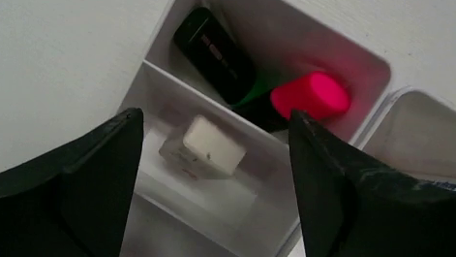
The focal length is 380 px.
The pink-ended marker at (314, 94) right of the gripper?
yep
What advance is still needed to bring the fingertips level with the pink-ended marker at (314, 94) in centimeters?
2
